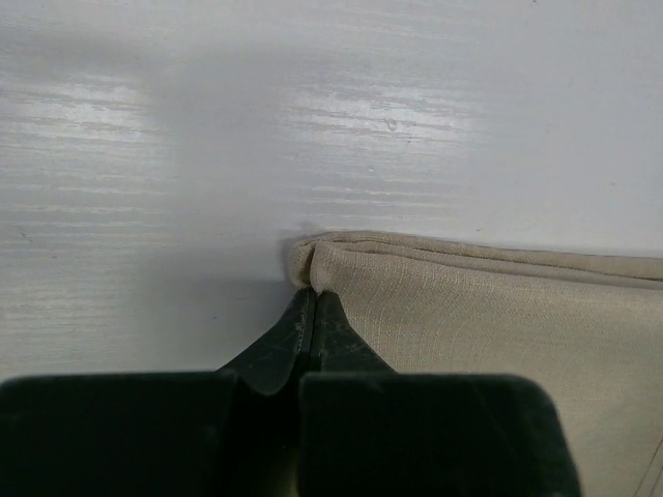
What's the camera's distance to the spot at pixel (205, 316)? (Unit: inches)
5.7
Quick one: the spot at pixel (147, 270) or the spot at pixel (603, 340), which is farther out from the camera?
spot at pixel (603, 340)
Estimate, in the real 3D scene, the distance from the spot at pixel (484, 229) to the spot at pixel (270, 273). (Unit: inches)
3.5
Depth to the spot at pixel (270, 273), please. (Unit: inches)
5.7
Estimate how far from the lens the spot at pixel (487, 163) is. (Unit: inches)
6.2
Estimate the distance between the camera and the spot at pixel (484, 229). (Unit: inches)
6.5
